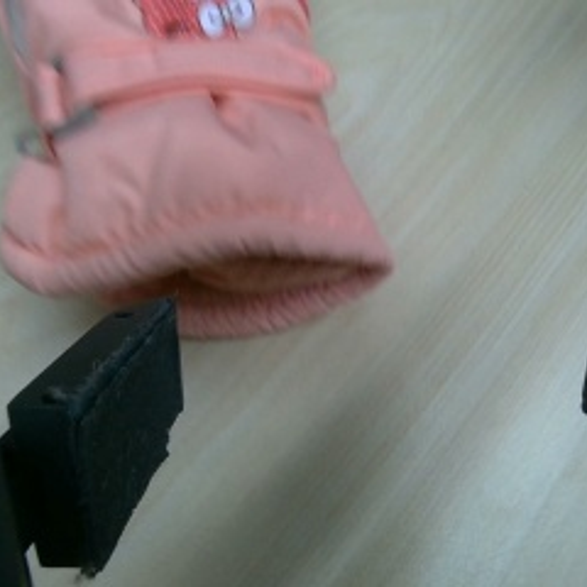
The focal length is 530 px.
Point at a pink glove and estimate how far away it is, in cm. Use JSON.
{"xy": [184, 199], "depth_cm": 11.3}
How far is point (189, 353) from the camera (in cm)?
15.2
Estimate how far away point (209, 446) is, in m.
0.14
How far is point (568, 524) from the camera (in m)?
0.15
